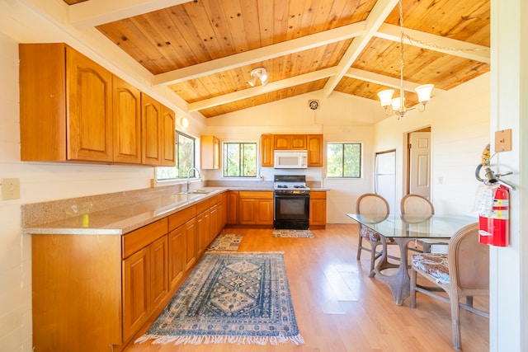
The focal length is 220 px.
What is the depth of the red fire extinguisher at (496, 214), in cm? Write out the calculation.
Endpoints: (499, 184), (499, 247)
Physical size ≈ 27.3 cm
Size in the image = 247 − 184 = 63 px
Depth = focal length × physical size ÷ size in the image = 220 × 27.3 ÷ 63 = 95.3 cm
